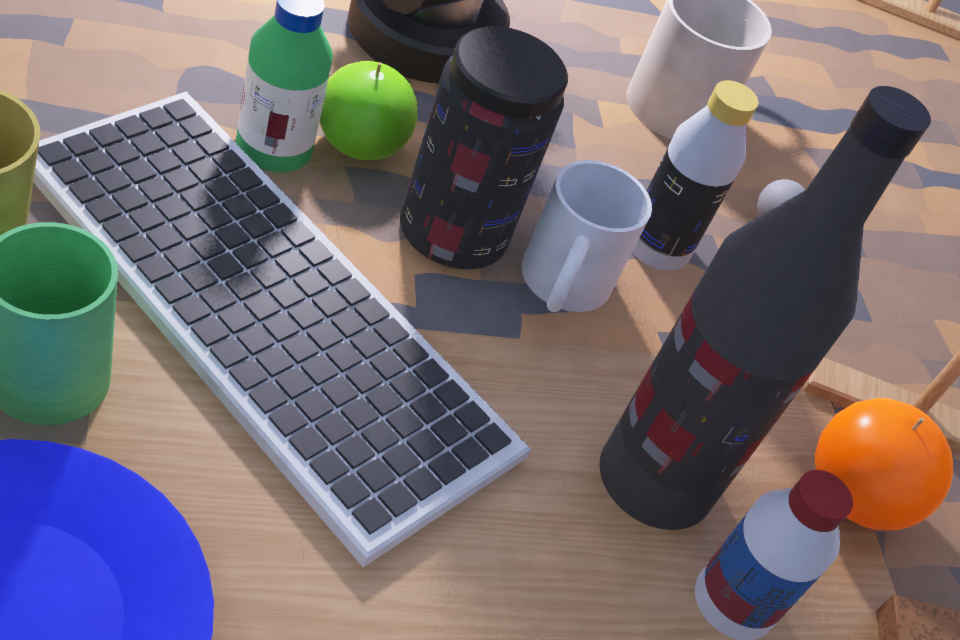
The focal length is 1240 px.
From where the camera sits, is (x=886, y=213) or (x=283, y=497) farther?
(x=886, y=213)

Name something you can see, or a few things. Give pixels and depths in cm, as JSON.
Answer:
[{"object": "mug", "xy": [584, 239], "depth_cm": 79.3}]

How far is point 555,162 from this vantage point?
94.6 cm

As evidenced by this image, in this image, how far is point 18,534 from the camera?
2.085ft

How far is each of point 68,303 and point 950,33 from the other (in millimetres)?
911

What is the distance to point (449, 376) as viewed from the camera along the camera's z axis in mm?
764

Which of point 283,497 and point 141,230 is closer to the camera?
point 283,497

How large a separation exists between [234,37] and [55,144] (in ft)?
0.643

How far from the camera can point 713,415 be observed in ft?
2.188

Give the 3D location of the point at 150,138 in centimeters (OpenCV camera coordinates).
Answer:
(-21.9, -12.0, 82.6)

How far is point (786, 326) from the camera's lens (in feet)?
2.005

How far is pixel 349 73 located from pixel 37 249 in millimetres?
272

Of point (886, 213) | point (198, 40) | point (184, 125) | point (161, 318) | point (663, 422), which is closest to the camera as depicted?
point (663, 422)

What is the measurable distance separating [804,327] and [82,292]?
0.391 m

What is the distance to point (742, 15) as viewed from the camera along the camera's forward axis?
99.5 centimetres

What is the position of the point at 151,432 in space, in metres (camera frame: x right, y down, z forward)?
(-0.185, 0.063, 0.700)

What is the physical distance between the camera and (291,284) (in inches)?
30.51

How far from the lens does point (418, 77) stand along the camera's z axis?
960 millimetres
